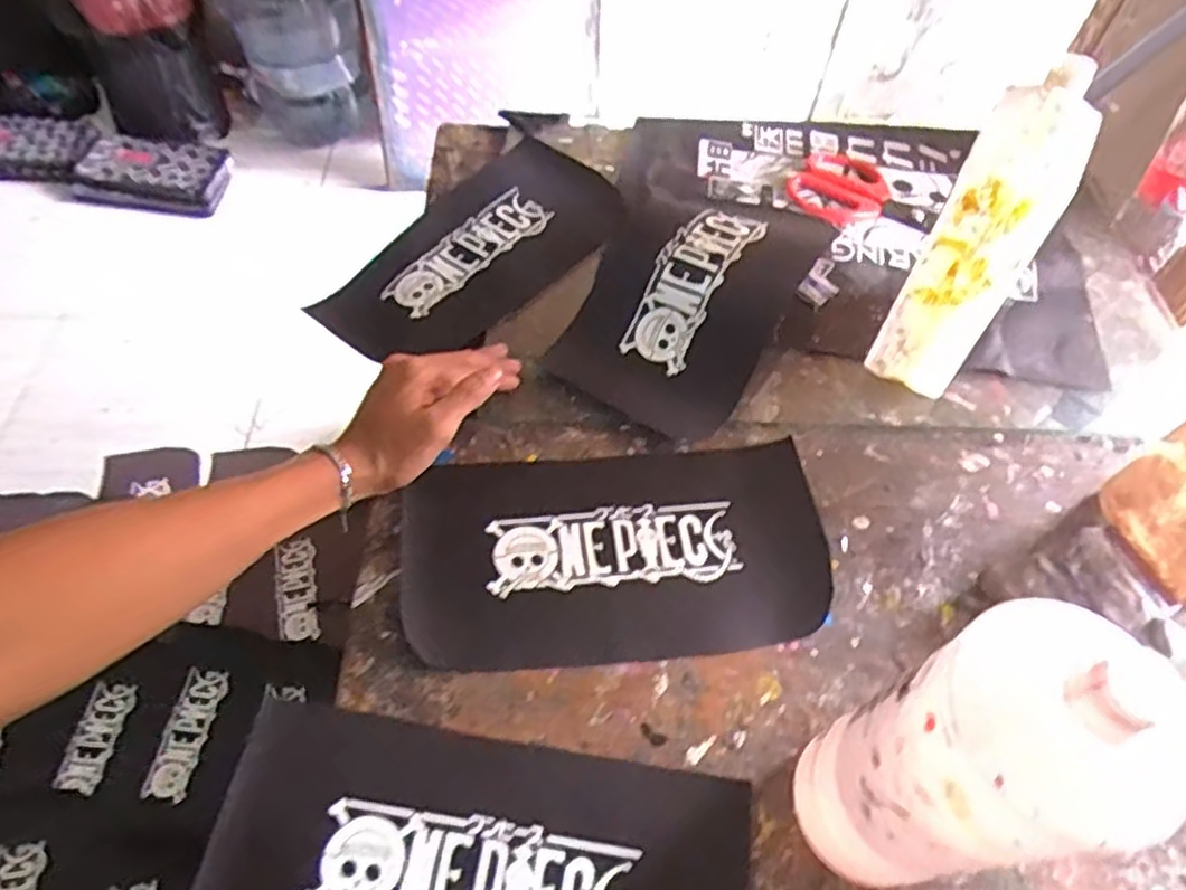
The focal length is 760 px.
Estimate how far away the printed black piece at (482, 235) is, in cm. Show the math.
Opposite edges: (356, 350), (590, 167)
Real size ≈ 26.3 cm
Size in the image = √((590 − 356)² + (350 − 167)²) = 297 px
Distance = focal length × real size ÷ size in the image = 760 × 26.3 ÷ 297 = 67.3 cm
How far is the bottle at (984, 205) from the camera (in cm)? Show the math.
Opposite edges: (1080, 54), (911, 391)
Real size ≈ 26.0 cm
Size in the image = √((1080 − 911)² + (391 − 54)²) = 377 px
Distance = focal length × real size ÷ size in the image = 760 × 26.0 ÷ 377 = 52.4 cm
